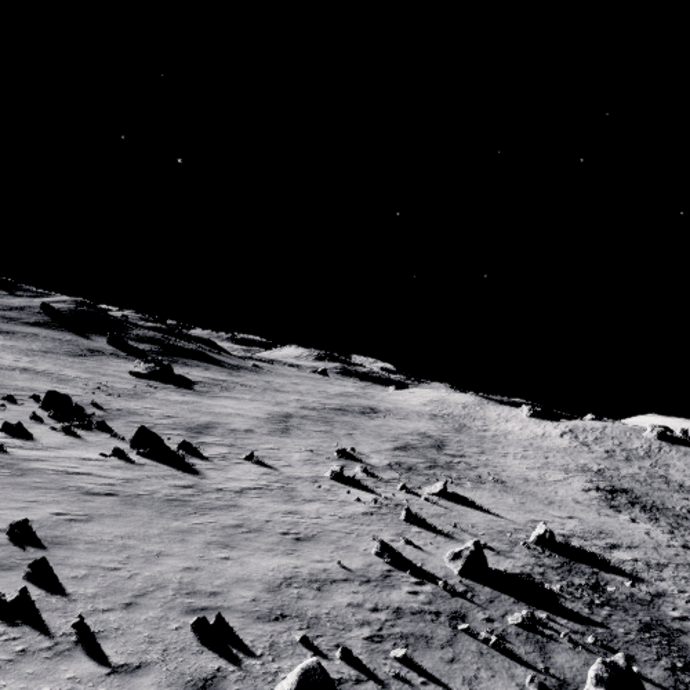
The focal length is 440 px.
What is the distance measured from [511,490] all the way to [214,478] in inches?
931

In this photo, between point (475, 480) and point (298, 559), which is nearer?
point (298, 559)

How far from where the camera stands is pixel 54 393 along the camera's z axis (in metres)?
30.0

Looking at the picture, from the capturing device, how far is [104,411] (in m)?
33.1

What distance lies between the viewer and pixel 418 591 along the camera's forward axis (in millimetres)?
12989

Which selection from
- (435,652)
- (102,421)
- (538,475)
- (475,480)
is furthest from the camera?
(538,475)

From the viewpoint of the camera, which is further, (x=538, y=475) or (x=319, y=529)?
(x=538, y=475)

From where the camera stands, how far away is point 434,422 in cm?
7352

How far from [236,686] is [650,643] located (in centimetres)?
1362

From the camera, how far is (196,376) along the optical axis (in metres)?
75.8

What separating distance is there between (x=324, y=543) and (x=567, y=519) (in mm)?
20624

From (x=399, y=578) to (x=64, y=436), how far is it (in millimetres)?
18930

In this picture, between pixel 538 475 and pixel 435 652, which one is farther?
pixel 538 475

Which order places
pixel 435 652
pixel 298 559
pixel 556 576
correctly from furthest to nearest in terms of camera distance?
1. pixel 556 576
2. pixel 298 559
3. pixel 435 652

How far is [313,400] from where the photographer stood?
73.9m

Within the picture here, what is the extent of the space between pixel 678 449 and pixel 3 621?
8288 cm

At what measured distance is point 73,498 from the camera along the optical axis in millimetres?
13800

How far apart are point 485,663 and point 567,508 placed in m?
26.1

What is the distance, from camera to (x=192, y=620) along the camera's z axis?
27.6ft

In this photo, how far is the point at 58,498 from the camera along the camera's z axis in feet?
44.3

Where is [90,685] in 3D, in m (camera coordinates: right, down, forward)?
(-3.46, 4.68, 6.08)

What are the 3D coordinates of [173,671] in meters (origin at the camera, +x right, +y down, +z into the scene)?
(-2.62, 5.06, 6.77)

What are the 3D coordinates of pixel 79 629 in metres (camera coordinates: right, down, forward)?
(-4.16, 4.53, 7.06)
